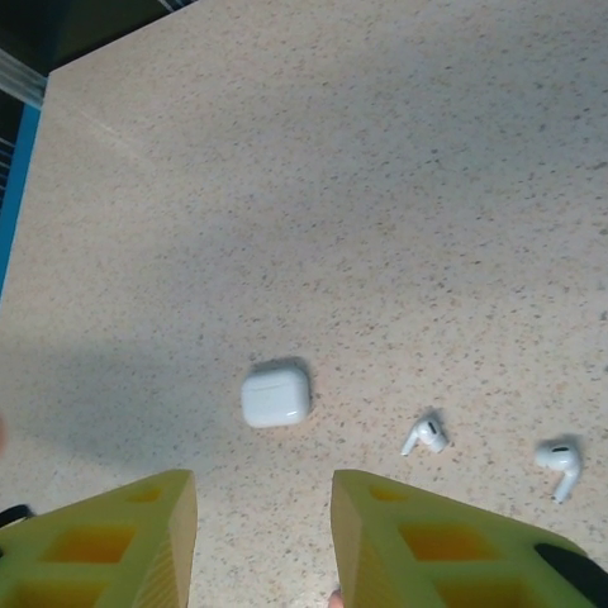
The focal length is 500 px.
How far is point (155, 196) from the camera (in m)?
0.555
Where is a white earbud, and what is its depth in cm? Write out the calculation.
Pixel: (426, 431)
Edges: (412, 429), (434, 451)
Apparent size = sqrt((434 - 412)^2 + (451 - 429)^2) = 31 px
True size: about 2.0 cm
Distance from the camera = focal length * true size / apparent size = 500 * 2.0 / 31 = 32.3 cm
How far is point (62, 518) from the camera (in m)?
0.070
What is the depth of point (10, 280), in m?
0.702
